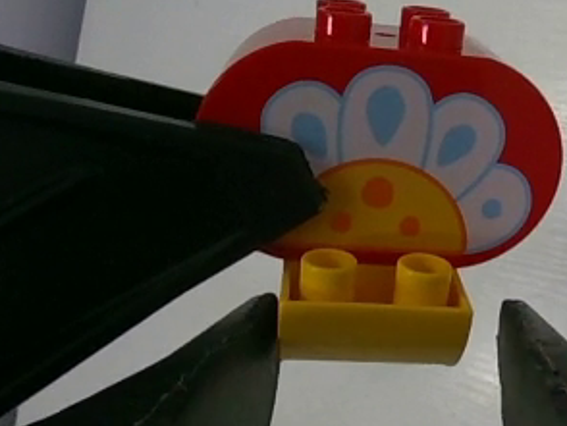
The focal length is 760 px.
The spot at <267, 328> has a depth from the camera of 138 millimeters.
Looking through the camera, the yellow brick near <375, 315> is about 127 millimeters away.
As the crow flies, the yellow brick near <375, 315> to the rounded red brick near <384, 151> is 28 millimeters.
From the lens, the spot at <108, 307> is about 124 millimeters away.
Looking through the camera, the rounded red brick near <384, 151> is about 130 millimeters away.
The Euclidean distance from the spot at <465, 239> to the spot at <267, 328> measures 39 millimeters.
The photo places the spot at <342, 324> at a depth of 128 millimeters.
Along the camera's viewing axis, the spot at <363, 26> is 126 millimeters out.
